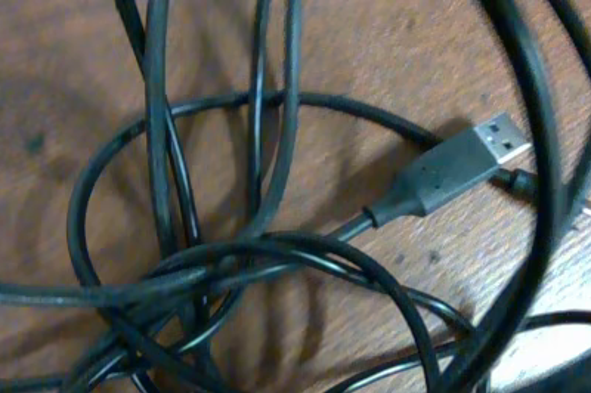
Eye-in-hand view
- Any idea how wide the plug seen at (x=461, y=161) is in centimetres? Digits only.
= 1.5
